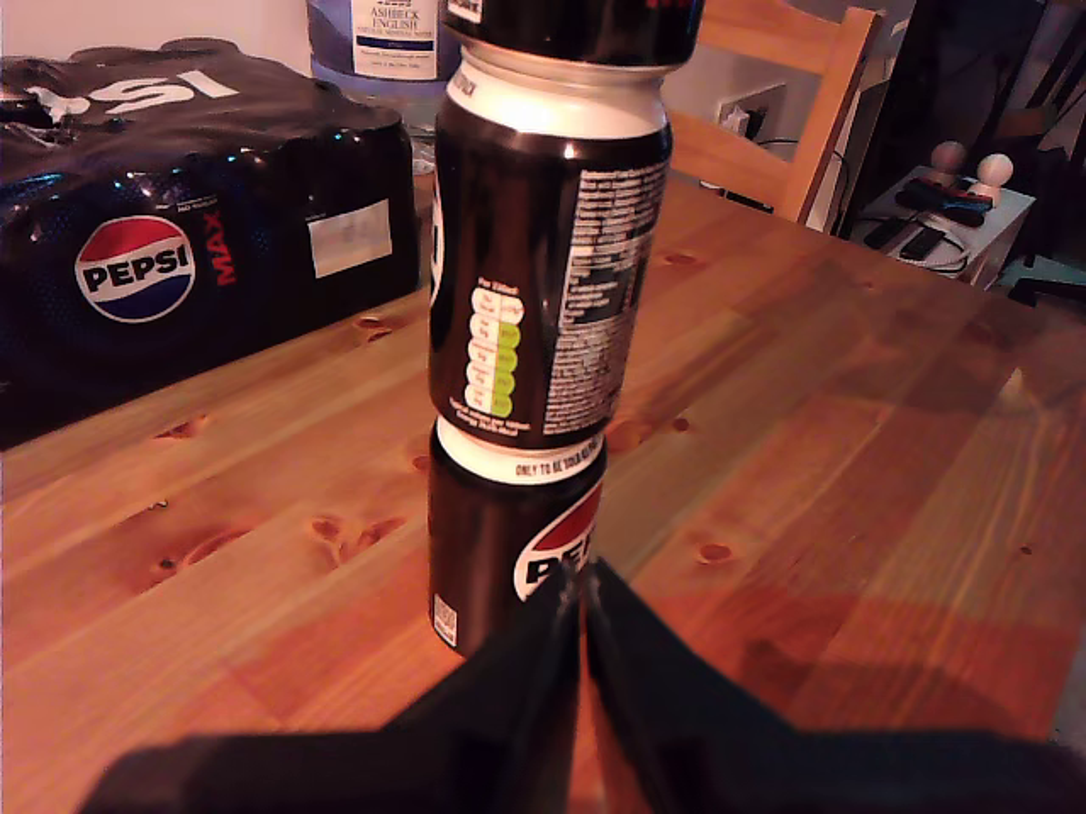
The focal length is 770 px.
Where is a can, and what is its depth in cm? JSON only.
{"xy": [511, 512], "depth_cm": 25.6}
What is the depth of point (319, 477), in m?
0.395
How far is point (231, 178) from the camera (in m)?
0.422
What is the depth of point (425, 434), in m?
0.429
